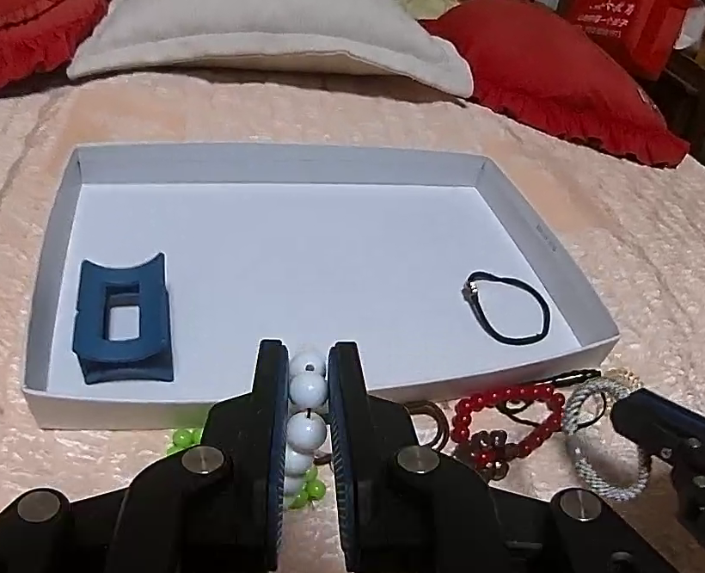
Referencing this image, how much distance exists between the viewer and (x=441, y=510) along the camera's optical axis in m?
0.070

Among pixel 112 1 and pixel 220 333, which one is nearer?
pixel 220 333

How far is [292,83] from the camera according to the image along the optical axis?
0.543 m

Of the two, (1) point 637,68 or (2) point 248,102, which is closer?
(2) point 248,102

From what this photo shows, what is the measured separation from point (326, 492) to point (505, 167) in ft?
1.203

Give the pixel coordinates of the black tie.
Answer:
(509, 317)

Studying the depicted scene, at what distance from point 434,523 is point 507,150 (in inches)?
19.75

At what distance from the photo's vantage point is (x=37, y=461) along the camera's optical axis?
0.206 metres

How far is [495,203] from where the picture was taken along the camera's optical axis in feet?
1.423

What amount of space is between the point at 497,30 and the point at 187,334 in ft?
1.960

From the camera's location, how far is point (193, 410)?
22.4 cm

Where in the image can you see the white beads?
[307, 416]

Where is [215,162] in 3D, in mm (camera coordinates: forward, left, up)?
(373, 100, 91)

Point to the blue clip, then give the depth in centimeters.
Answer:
(122, 322), 27.4 centimeters

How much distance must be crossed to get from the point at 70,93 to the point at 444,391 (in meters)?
0.411

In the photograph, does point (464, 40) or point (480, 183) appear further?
point (464, 40)

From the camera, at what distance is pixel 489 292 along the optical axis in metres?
0.360

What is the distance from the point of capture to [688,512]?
0.497 feet

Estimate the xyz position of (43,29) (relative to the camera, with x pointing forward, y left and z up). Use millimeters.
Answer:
(424, 311, 256)

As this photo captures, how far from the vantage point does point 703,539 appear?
0.457 ft
